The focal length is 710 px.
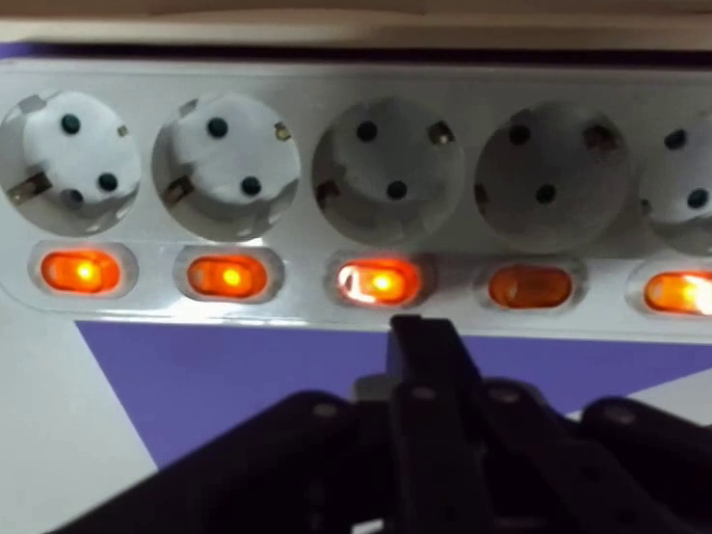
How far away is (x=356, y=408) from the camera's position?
131mm

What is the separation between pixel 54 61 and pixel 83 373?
0.119 metres

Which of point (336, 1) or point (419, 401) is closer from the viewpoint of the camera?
point (419, 401)

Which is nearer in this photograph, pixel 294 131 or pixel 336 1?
pixel 294 131

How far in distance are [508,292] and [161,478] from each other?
124mm

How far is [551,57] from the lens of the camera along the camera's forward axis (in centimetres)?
19.6

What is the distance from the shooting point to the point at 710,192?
20.6cm

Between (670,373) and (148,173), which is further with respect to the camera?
(670,373)

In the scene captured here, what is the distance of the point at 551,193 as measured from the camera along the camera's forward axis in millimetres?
206

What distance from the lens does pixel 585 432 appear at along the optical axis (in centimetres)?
12.4

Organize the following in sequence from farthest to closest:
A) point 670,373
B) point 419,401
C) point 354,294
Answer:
point 670,373, point 354,294, point 419,401

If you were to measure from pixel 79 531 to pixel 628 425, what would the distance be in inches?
3.44

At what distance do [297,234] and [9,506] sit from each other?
17.5cm

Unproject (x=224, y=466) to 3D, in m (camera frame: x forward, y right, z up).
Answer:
(0.103, -0.019, -0.029)

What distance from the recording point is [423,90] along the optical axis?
0.590ft

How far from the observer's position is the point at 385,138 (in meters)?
0.200

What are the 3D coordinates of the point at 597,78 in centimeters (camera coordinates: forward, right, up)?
(18.0, 5.9, 4.6)

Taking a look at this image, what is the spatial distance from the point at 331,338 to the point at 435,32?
106mm

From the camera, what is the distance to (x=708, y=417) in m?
0.257

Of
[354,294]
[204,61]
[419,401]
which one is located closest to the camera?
[419,401]

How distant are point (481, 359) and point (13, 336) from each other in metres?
0.165

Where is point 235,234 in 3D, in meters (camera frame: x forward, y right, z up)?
(0.194, -0.033, 0.009)

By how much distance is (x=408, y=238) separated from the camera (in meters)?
0.195
